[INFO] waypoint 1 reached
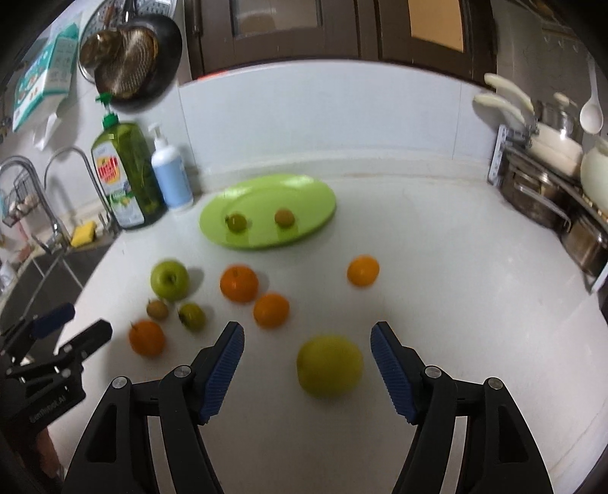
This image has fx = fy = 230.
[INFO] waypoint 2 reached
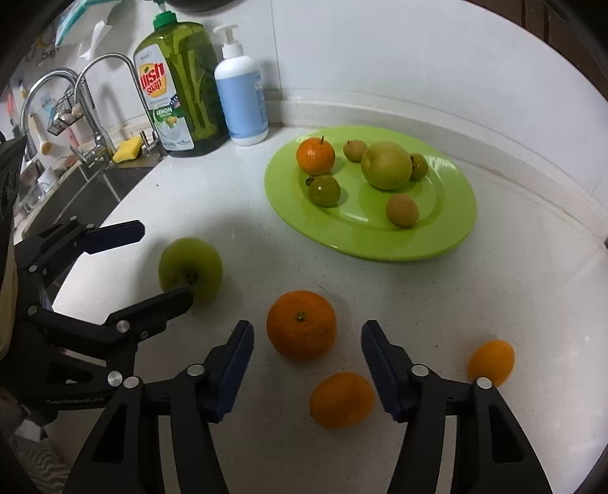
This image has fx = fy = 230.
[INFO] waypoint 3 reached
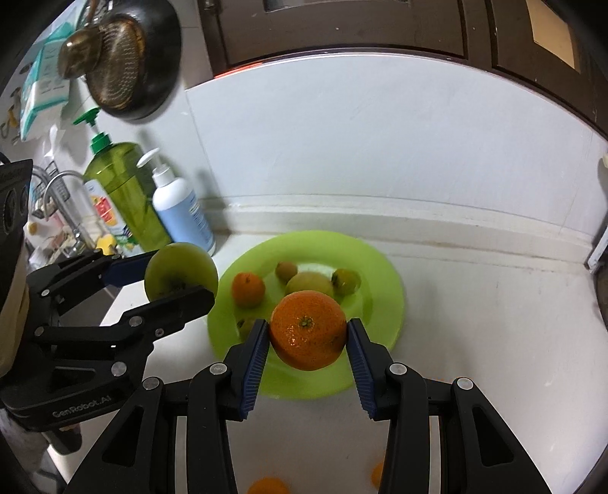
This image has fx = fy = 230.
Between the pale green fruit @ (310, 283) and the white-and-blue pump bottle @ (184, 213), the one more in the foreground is the pale green fruit.
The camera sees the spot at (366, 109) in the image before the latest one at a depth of 27.0 cm.
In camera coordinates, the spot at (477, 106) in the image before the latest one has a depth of 20.1 cm.
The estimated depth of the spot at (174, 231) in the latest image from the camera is 29.3 cm.
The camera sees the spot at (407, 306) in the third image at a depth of 24.7 cm.
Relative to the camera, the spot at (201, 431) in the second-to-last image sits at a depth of 4.6 cm.
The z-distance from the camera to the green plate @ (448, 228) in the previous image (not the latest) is 17.4 cm.
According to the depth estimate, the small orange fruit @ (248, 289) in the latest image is 24.9 cm from the camera.
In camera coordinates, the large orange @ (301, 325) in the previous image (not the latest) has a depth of 12.0 cm.
